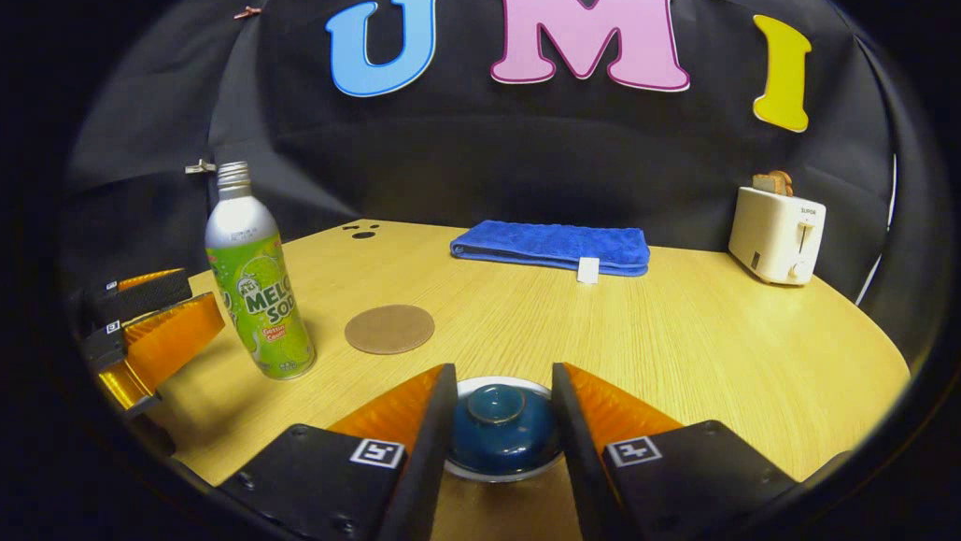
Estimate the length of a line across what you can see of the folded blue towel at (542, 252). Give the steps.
Actual span: about 38.0 cm
Edge pixels: (450, 247), (649, 258)
Apparent span = sqrt((649 - 450)^2 + (258 - 247)^2) = 199 px
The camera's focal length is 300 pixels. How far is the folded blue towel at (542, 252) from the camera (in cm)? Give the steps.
Depth = focal length * actual span / apparent span = 300 * 38.0 / 199 = 57.3 cm
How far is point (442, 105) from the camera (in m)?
0.578
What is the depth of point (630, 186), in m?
0.576
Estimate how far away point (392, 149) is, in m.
0.663
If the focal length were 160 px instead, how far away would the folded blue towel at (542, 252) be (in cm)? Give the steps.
Depth = focal length * actual span / apparent span = 160 * 38.0 / 199 = 30.6 cm
